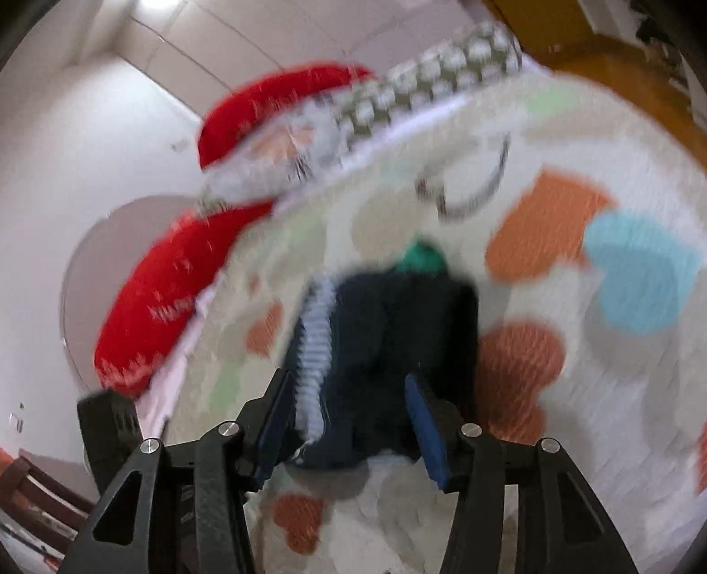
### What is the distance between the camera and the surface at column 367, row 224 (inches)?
I'd say 13.1 inches.

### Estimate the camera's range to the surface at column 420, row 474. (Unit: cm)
Depth: 13.6 centimetres.

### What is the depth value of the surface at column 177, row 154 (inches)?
The depth is 64.9 inches.

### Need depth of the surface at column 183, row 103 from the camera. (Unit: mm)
Roughly 1699 millimetres from the viewpoint.

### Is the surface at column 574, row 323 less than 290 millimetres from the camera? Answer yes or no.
Yes

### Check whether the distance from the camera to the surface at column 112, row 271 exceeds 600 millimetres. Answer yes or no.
Yes

